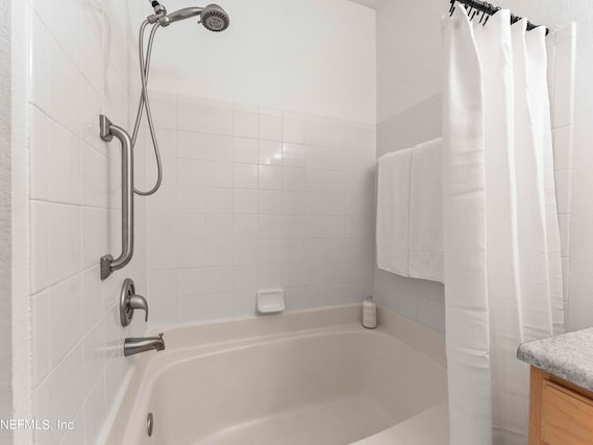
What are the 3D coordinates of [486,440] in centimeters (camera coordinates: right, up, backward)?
(45, -52, -63)

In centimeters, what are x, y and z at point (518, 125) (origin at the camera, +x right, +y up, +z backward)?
(65, 29, -78)

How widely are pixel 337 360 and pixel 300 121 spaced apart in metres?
1.39

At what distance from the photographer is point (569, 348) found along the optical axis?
496 mm

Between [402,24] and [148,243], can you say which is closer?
[148,243]

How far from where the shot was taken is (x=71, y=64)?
528 millimetres

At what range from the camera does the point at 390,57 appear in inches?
62.5

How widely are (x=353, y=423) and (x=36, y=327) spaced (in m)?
1.43

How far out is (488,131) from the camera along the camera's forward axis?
76cm

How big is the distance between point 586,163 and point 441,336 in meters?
0.84

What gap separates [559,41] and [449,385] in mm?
1087

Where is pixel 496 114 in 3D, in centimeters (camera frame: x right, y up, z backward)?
(56, 30, -74)

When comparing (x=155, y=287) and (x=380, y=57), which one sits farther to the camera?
(x=380, y=57)

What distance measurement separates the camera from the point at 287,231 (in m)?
1.48

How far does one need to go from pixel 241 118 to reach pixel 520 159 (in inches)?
47.2

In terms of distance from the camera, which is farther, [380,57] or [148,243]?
[380,57]

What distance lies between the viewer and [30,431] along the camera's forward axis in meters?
0.38

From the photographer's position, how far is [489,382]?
2.10 feet

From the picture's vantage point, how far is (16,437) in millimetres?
351

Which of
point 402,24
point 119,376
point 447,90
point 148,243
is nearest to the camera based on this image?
point 447,90

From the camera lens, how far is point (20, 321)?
36 centimetres

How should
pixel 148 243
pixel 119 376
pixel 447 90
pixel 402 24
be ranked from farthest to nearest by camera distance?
pixel 402 24 > pixel 148 243 > pixel 119 376 > pixel 447 90

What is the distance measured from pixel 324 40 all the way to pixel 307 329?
5.66 ft
